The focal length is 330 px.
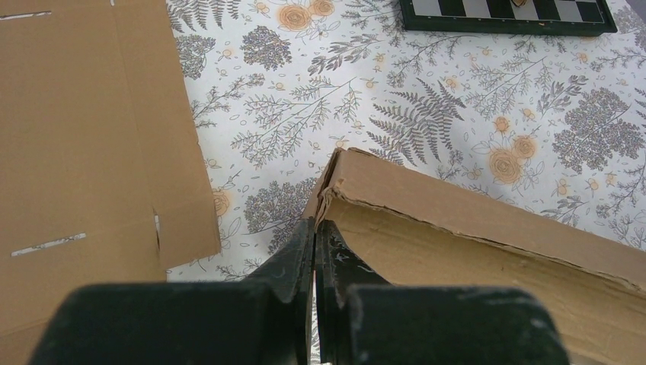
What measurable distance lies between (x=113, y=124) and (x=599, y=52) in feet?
2.100

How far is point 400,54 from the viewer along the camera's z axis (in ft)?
1.352

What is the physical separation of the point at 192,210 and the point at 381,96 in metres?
0.246

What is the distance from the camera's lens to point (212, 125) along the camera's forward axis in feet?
1.140

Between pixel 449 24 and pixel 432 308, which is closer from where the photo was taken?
pixel 432 308

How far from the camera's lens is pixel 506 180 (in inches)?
15.11

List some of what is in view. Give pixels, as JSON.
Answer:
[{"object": "box", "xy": [472, 228]}]

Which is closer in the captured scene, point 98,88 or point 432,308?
point 432,308

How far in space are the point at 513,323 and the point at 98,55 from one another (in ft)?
1.433

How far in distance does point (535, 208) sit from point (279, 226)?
296 mm

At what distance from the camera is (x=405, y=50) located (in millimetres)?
415

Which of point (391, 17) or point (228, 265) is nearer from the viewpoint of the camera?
point (228, 265)

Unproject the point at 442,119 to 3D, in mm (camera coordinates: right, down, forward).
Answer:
(142, -81, 394)

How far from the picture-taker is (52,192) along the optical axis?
0.994ft

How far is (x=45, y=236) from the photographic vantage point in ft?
0.957

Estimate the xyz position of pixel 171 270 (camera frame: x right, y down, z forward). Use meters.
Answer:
(-0.142, 0.078, 0.301)

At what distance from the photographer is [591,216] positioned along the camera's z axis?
38.8 centimetres

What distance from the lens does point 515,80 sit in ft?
1.408
